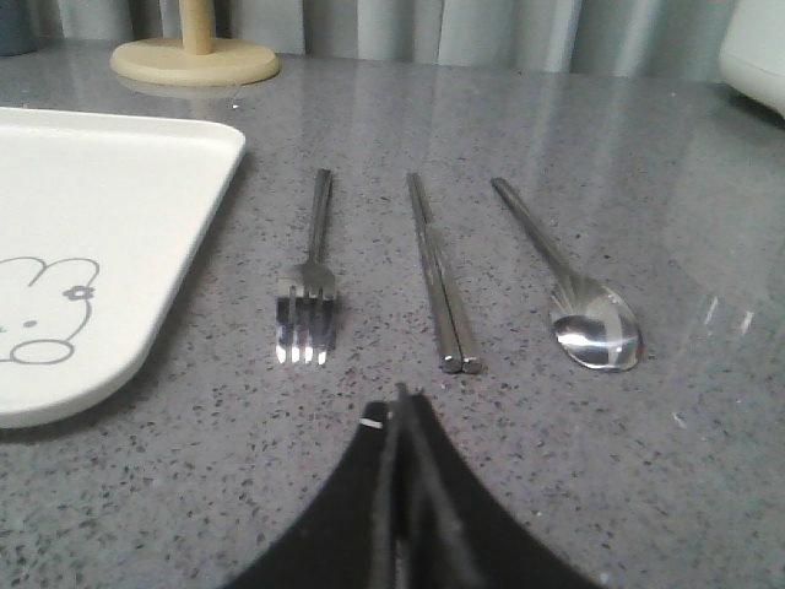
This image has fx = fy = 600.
Are the fingers to the right of the fork at [309, 286]?
yes
In the wrist camera image, does the spoon at [577, 288] need to be moved right or left to be at the chopsticks at [440, 276]?
left
Moving 9 cm along the pointing direction, do the gripper's fingertips undershoot the chopsticks at [440, 276]?
yes
